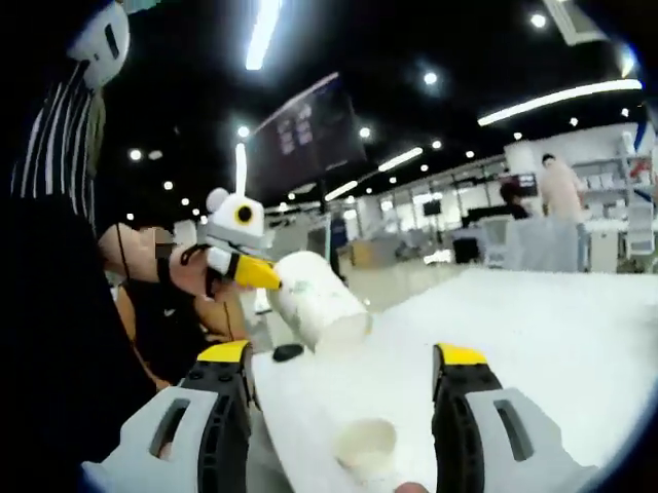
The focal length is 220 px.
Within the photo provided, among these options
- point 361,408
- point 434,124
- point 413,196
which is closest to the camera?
point 361,408

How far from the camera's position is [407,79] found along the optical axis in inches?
83.58

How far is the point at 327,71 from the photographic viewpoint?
6.156ft

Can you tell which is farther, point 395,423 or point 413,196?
point 413,196

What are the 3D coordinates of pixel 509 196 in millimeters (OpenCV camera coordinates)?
(2186, -693, 2135)

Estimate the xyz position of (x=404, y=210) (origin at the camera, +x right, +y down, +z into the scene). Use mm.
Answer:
(1763, -1099, 5720)

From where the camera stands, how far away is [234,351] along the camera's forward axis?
0.295 feet

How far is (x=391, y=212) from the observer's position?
227.37 inches

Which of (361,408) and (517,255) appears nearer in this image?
(361,408)

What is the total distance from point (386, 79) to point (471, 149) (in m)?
3.236

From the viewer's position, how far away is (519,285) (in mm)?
687

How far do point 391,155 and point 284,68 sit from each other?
324.6cm

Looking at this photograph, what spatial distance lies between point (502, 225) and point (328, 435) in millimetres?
2161

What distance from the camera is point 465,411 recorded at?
1.93 inches

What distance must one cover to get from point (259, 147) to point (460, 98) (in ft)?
10.984

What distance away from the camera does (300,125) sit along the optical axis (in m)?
0.672

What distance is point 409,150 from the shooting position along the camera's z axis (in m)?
4.151
